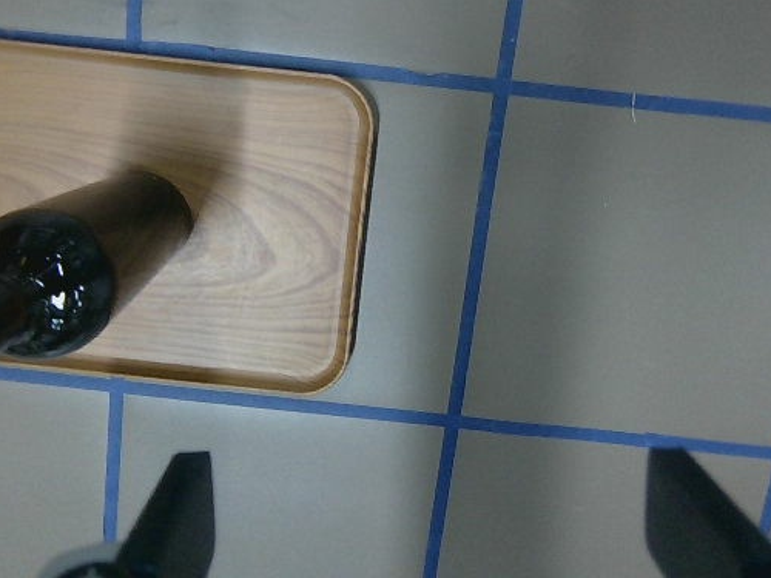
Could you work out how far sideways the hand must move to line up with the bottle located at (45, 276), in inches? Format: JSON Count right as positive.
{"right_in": -6.1}

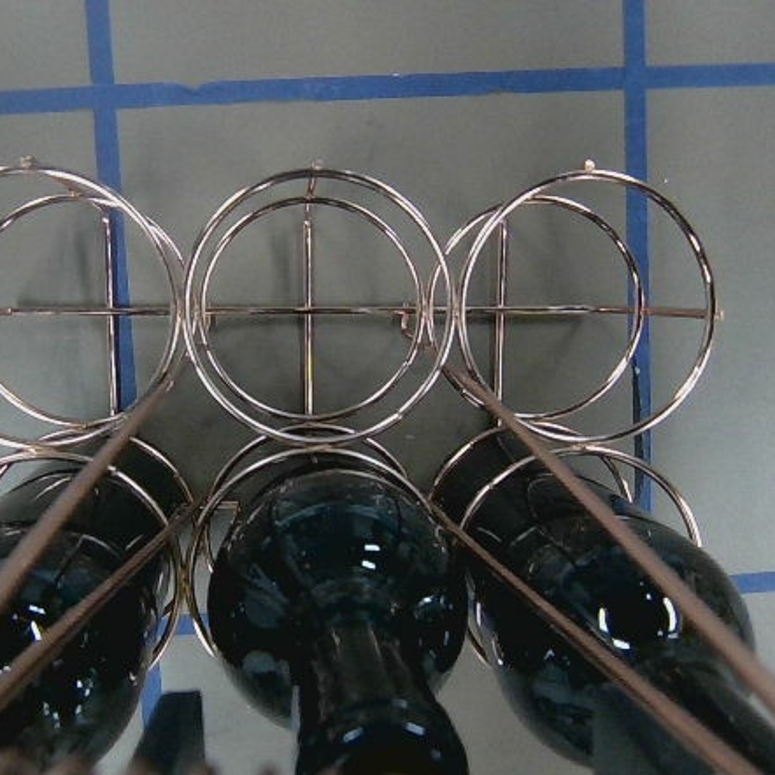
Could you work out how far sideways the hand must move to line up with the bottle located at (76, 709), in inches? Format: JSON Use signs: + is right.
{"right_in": -3.0}

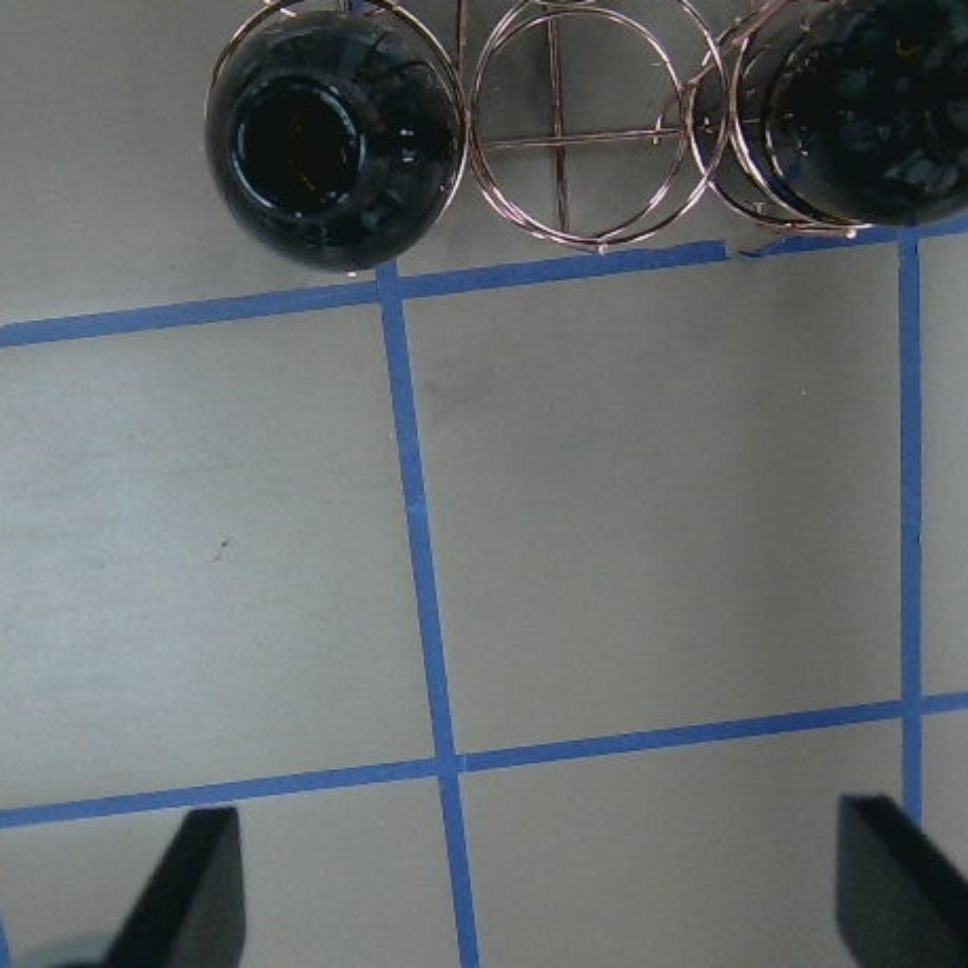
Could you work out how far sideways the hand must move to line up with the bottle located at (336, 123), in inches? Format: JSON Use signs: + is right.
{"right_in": -1.4}

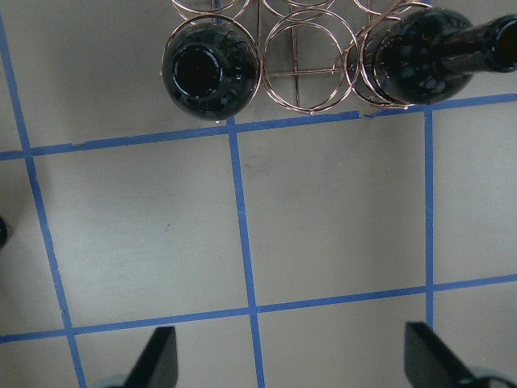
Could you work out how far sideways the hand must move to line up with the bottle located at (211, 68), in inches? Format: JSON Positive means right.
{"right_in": -1.4}

